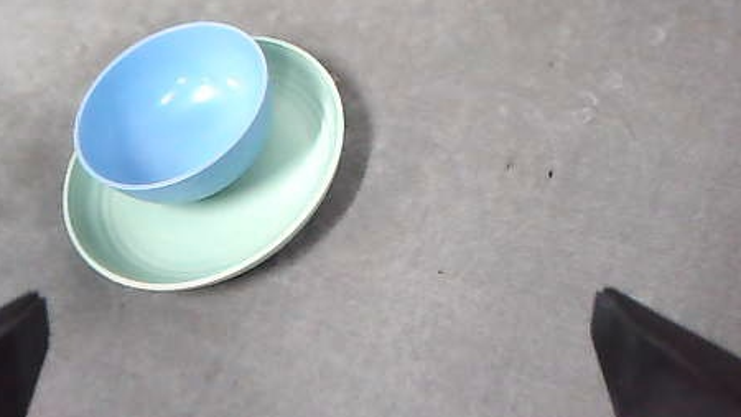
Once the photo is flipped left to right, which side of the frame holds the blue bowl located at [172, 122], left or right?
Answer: right
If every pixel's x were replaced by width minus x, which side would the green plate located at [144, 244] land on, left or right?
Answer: right
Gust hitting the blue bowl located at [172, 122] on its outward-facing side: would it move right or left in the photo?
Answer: right
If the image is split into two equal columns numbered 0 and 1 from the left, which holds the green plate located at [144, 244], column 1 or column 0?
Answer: column 0
